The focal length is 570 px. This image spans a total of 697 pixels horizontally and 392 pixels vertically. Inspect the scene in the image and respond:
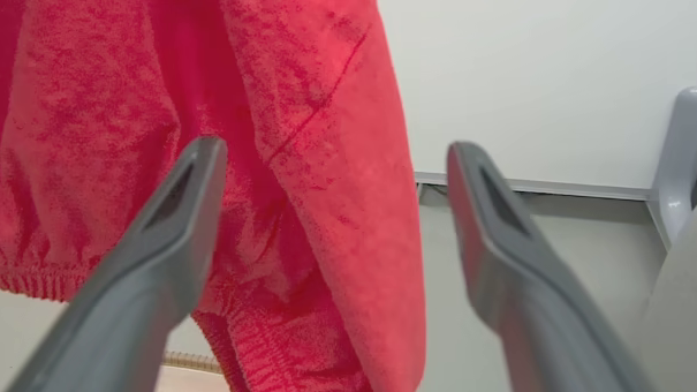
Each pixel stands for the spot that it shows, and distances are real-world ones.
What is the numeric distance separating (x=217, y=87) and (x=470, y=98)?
0.646m

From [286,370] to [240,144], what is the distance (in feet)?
0.217

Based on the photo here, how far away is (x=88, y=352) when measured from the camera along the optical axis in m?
0.069

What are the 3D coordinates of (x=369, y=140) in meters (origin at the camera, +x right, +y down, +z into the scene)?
(0.005, -0.013, 0.133)

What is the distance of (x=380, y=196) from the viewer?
0.138m

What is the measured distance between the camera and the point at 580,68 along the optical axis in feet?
2.247

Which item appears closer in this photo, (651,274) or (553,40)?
(553,40)

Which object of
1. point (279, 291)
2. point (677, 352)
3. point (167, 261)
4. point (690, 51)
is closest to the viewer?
point (167, 261)

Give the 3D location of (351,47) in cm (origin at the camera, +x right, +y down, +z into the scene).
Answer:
(0.1, -3.3, 12.4)

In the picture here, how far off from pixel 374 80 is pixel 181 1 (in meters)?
0.048

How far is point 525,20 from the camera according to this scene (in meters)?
0.657

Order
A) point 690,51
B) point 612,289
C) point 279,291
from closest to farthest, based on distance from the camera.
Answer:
point 279,291 → point 690,51 → point 612,289

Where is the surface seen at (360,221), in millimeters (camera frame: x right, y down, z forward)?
(2, 6, 136)

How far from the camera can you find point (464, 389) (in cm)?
65.5

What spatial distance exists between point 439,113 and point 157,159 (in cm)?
66.1

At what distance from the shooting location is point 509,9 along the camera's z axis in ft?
2.143

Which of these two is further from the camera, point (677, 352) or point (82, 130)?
point (677, 352)

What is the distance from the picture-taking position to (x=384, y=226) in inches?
5.56

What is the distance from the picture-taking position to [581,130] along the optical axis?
741 mm

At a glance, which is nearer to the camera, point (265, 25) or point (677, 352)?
point (265, 25)

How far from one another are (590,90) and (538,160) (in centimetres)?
12.4

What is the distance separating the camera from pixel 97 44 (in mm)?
122

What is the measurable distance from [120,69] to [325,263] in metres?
0.065
